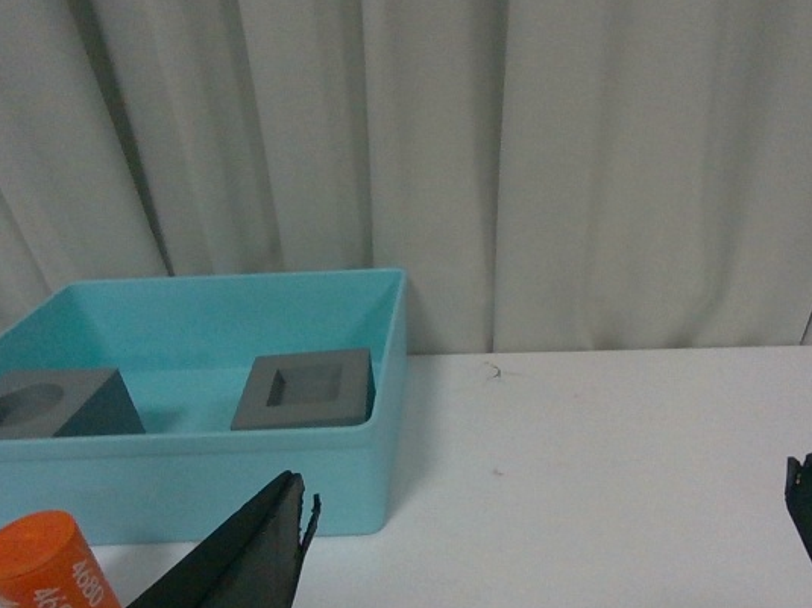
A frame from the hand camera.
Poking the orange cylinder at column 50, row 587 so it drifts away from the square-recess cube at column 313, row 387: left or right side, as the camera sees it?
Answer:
Right
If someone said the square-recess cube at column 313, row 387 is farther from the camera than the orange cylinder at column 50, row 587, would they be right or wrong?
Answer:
Right
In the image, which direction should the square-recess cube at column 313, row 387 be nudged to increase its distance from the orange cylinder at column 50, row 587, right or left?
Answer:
Right
